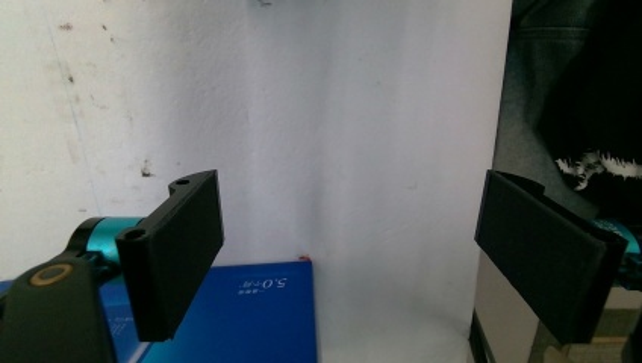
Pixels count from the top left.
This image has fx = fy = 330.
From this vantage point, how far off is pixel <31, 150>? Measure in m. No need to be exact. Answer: 0.23m or so.
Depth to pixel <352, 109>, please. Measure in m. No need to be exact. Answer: It's roughly 0.23m from the lens.
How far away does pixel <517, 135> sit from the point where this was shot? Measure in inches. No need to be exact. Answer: Its depth is about 15in.
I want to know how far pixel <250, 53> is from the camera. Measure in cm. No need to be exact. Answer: Roughly 22cm.
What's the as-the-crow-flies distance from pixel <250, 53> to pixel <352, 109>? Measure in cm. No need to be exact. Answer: approx 8cm
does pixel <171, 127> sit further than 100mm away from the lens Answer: Yes
